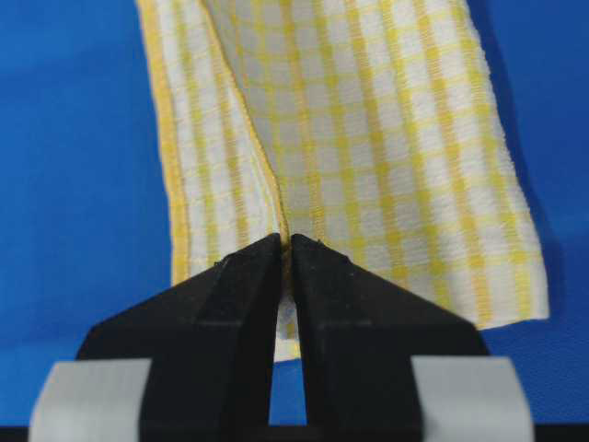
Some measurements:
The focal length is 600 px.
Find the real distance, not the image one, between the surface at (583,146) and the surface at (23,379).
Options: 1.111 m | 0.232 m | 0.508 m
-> 0.232 m
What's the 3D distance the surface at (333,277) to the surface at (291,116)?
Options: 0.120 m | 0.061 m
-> 0.120 m
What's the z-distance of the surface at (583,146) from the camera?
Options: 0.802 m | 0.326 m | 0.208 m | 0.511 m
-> 0.208 m
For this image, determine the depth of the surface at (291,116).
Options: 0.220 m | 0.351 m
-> 0.220 m
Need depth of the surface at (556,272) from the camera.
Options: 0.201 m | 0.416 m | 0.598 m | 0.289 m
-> 0.201 m
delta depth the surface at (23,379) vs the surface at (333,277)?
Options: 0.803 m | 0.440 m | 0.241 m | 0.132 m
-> 0.132 m
